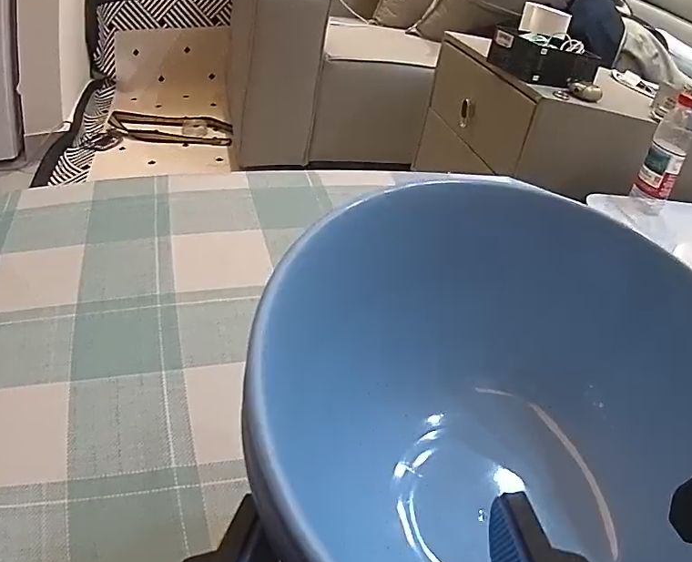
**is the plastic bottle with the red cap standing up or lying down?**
standing upright

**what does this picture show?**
a gripper is at a blue bowl over a green and cream checked tablecloth, with a sofa, a cabinet and a plastic bottle in the background.

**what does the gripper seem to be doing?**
it seems to be gripping a bowl by its rim to move it.

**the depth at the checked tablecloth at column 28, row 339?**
~331 mm

